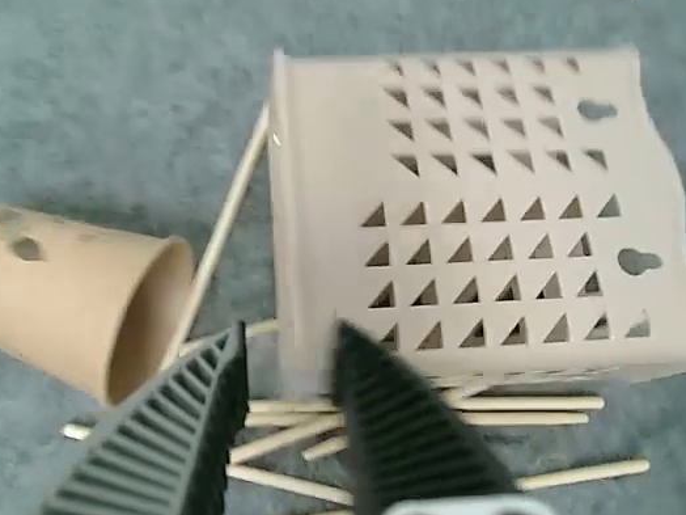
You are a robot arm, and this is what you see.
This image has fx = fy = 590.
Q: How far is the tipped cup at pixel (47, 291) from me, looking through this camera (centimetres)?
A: 20.9 cm
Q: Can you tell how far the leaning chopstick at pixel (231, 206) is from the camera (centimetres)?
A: 28.7 cm
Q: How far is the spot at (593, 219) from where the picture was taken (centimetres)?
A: 16.1 cm
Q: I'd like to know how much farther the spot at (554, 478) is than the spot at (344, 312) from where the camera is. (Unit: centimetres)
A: 10.9 cm
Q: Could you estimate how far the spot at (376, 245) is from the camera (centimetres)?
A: 15.5 cm
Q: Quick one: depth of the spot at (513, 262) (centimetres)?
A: 15.5 cm
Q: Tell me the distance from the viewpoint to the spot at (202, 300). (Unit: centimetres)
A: 27.2 cm
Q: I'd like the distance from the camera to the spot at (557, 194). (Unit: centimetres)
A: 16.3 cm
